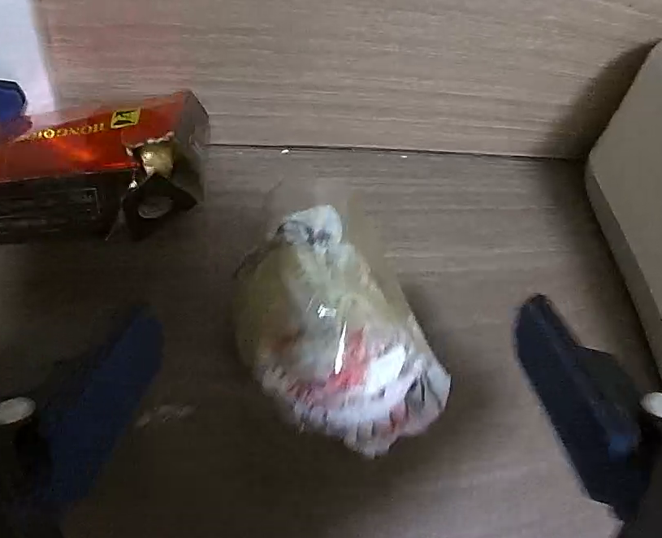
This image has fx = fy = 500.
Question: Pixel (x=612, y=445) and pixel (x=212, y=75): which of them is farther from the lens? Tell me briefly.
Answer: Pixel (x=212, y=75) is the farther one.

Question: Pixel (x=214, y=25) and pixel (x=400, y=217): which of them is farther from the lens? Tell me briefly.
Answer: Pixel (x=400, y=217) is the farther one.

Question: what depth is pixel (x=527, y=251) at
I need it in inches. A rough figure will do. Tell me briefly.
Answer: Roughly 7 inches.

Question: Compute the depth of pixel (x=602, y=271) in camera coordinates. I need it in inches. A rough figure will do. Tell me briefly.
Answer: The camera is 7 inches from pixel (x=602, y=271).

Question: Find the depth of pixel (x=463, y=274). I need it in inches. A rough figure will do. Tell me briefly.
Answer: 7 inches, roughly.

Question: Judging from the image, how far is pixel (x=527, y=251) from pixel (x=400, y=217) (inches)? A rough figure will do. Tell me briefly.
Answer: Around 2 inches, point to point.

